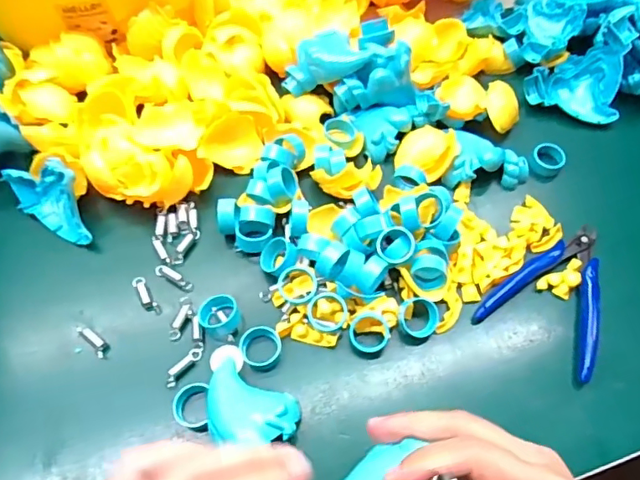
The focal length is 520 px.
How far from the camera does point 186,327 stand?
0.343m

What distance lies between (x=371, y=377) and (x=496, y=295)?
10.2cm

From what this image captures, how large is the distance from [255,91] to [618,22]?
31.1cm

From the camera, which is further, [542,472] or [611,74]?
[611,74]

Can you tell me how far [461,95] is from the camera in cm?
41.0

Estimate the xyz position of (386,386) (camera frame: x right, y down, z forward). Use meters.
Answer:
(0.043, 0.094, 0.325)

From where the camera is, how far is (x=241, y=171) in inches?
15.97

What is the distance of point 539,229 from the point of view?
14.62 inches

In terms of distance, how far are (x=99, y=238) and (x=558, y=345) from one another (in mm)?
332

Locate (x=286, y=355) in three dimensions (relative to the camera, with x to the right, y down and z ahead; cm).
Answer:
(-2.2, 7.6, 33.7)

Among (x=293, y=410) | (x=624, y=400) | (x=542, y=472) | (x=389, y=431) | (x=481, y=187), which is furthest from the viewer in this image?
(x=624, y=400)

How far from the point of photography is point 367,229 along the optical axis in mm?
351

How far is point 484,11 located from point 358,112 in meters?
0.186

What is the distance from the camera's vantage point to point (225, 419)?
0.969 ft

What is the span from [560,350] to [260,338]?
0.656 ft

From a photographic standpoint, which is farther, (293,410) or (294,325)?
(294,325)

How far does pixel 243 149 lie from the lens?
15.88 inches

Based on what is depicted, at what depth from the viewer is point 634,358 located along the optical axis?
21.17 inches

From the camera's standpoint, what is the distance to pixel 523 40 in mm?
454

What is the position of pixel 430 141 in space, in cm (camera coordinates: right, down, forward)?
(8.5, -7.6, 39.7)

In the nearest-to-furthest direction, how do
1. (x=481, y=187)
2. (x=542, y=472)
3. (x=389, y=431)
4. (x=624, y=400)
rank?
(x=542, y=472) → (x=389, y=431) → (x=481, y=187) → (x=624, y=400)

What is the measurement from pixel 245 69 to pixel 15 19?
191 mm

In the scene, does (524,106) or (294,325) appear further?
(524,106)
